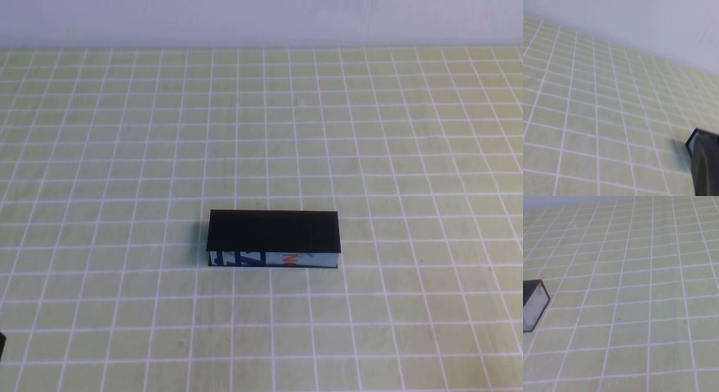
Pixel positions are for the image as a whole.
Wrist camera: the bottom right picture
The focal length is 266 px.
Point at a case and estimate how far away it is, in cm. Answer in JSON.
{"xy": [531, 305], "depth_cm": 35.5}
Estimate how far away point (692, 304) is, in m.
0.362
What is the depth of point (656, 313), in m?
0.356
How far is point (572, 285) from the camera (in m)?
0.428
